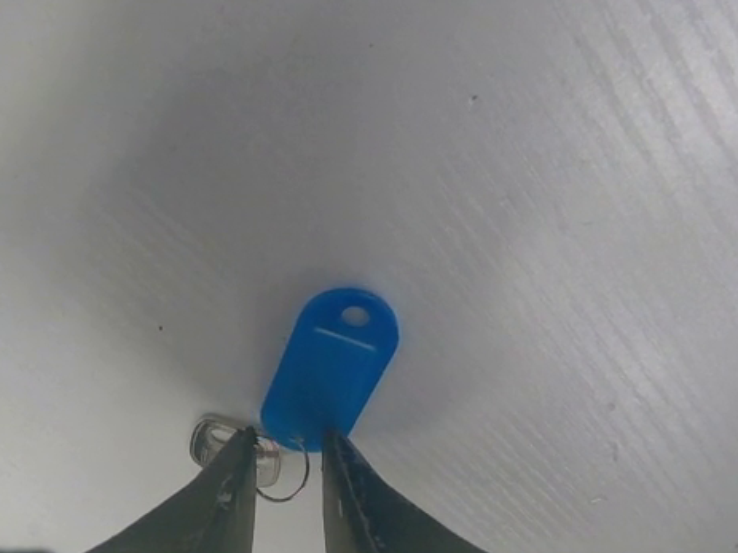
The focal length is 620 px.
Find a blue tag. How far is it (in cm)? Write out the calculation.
Pixel: (343, 343)
Opposite edges: (286, 349), (370, 391)
Apparent span = √((370 − 286)² + (391 − 349)²) = 94 px
Real span ≈ 2.1 cm
Distance = focal length × real span / apparent span = 620 × 2.1 / 94 = 13.9 cm
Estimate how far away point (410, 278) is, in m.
0.12
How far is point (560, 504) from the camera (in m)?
0.15
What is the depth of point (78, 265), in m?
0.14
